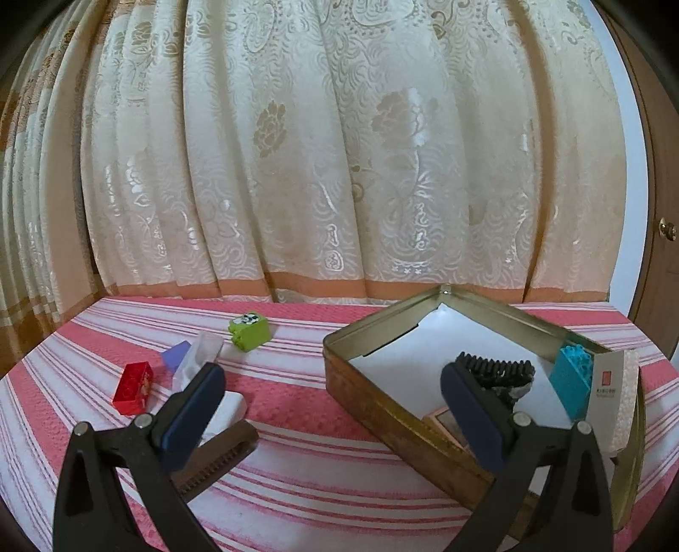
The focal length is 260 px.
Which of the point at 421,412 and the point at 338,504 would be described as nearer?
the point at 338,504

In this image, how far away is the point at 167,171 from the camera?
0.321 meters

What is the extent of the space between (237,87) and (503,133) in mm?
406

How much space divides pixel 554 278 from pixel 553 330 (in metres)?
0.185

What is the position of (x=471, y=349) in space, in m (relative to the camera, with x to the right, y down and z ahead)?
(0.156, 0.067, 0.256)

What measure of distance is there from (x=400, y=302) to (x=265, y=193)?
0.834 ft

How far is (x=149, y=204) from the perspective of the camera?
1.219 ft

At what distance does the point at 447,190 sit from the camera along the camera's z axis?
297mm

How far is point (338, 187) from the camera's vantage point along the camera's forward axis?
31.7 cm

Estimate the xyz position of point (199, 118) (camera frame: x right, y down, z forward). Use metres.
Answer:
(-0.191, -0.247, 0.278)

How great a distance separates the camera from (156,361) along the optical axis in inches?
10.57

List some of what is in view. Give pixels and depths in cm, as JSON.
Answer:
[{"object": "loose green block", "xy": [248, 331], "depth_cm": 28.9}, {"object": "bed", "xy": [296, 445], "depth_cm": 17.5}, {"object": "tin", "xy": [365, 394], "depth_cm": 17.4}]

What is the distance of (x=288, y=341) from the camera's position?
31.1 cm

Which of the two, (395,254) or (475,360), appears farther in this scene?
(395,254)

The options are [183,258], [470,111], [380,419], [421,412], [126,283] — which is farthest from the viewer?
[126,283]

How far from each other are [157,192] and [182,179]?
0.061 metres

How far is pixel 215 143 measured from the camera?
0.297m

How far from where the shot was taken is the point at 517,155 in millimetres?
253
